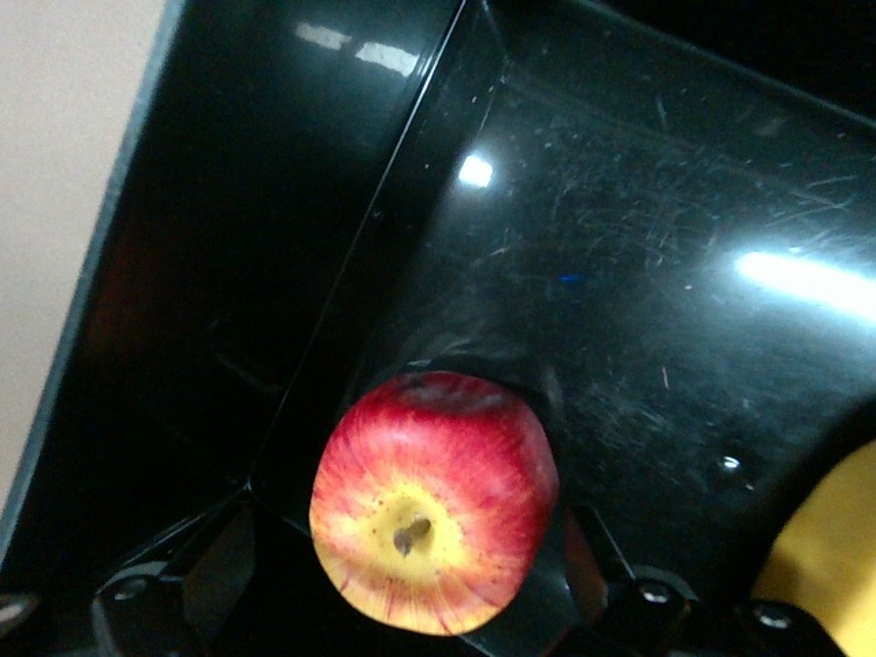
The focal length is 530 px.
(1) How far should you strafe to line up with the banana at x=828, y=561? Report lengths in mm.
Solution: 117 mm to the right
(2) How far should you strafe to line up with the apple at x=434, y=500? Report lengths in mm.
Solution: 8 mm to the right
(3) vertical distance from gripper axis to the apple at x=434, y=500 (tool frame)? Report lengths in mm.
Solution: 25 mm up
